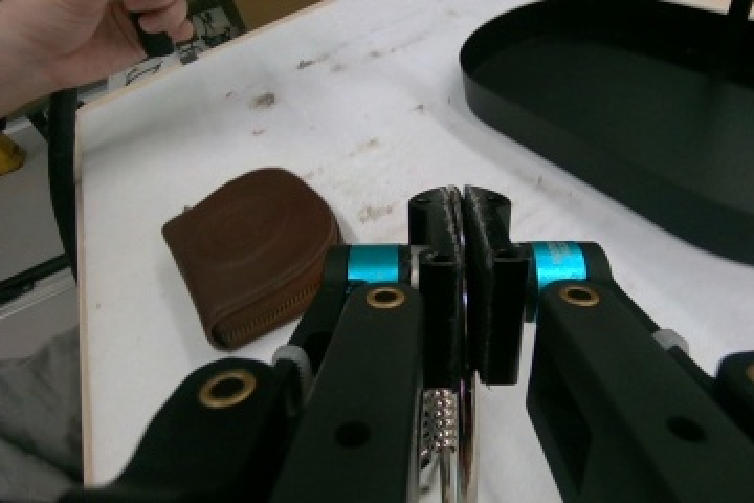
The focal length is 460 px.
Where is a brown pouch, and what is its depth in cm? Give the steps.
Location: (250, 239)
Edge pixels: (189, 286), (331, 215)
Span in pixels = sqrt((331 - 189)^2 + (286 - 215)^2) = 159 px
Actual span ≈ 8.0 cm
Distance from the camera = focal length * actual span / span in pixels = 460 * 8.0 / 159 = 23.1 cm
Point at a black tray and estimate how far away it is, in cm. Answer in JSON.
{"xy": [692, 105], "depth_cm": 28.1}
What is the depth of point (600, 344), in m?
0.065
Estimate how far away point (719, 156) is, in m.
0.248
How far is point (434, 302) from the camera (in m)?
0.089
